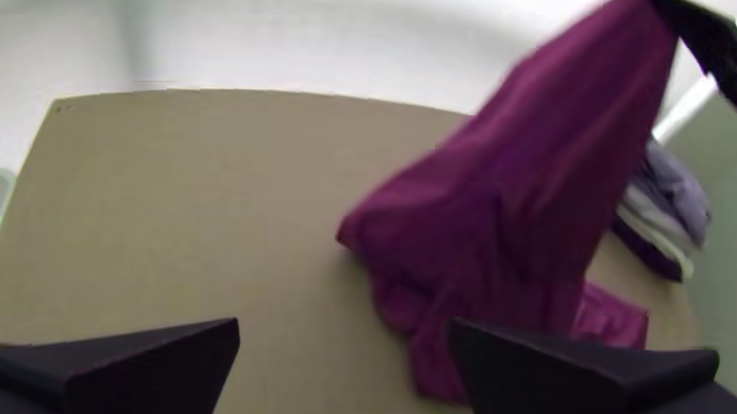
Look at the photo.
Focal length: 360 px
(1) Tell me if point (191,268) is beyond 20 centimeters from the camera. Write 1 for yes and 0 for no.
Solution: 1
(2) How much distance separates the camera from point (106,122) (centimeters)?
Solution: 38.9 centimeters
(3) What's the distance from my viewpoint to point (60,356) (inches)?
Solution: 1.6 inches
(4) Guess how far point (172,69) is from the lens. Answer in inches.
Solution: 18.5 inches
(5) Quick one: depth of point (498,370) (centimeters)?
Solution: 7.9 centimeters
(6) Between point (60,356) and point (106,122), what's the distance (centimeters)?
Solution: 48.3 centimeters
